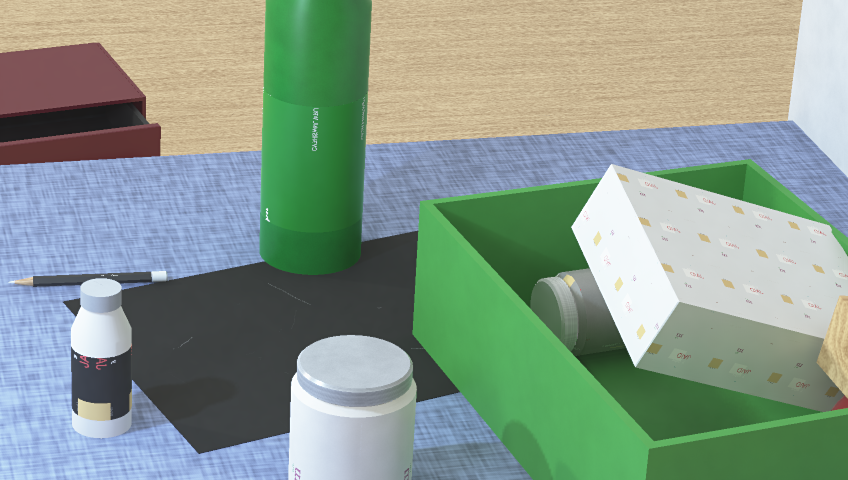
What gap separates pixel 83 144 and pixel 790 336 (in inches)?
70.12

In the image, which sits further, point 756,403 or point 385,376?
point 756,403

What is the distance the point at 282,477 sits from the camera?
5.903 ft

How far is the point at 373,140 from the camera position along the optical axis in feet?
14.687

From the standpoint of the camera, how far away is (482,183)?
2.282m

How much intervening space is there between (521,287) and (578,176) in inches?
12.25

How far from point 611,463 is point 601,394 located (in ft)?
0.156

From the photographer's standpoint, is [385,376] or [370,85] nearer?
[385,376]

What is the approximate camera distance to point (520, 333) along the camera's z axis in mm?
1801

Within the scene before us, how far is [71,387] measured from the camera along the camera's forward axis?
1.839 metres

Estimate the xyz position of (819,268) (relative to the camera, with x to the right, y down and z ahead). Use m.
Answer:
(0.302, 0.022, 1.881)

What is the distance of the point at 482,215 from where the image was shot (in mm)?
1975

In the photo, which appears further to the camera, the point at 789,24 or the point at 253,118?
the point at 789,24

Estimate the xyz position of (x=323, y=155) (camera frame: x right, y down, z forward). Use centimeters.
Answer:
(-8.4, -7.0, 204.7)

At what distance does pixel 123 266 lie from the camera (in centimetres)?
209.2

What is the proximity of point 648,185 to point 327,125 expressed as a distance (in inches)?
12.27

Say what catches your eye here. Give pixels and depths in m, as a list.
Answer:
- pencil [83,277]: 2.051 m
- jar [352,411]: 1.712 m

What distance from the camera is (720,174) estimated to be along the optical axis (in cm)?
204.9
